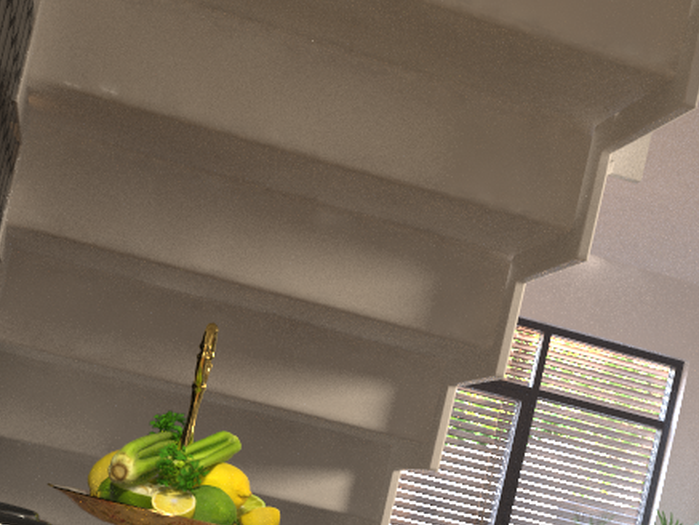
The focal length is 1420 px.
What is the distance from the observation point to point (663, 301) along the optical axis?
35.9 ft

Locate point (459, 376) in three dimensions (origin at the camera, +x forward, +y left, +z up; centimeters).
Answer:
(266, -21, -21)

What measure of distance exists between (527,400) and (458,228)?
333 inches

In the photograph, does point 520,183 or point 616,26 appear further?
point 520,183

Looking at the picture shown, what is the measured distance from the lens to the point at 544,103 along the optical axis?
223 cm

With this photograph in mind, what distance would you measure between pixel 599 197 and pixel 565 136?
4.7 inches

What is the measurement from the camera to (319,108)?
219cm

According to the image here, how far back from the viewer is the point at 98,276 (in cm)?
268

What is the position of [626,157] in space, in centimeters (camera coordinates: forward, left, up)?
(227, -43, 16)

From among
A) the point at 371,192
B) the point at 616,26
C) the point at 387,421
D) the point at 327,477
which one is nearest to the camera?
the point at 616,26

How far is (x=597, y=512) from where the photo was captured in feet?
35.5

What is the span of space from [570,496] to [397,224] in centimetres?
864

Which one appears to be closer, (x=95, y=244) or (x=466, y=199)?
(x=466, y=199)

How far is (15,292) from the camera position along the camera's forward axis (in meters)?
2.64

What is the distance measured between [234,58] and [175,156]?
10.6 inches

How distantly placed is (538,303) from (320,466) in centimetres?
787

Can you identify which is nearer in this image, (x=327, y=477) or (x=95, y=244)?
(x=95, y=244)

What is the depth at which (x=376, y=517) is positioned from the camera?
9.89ft

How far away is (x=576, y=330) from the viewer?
10.8 meters

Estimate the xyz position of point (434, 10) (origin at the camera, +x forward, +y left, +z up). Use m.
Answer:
(1.97, -0.11, 0.33)

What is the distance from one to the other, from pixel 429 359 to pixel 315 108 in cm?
75

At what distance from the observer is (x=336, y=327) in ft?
8.80

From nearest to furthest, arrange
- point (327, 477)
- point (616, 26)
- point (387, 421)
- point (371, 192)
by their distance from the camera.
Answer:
point (616, 26)
point (371, 192)
point (387, 421)
point (327, 477)
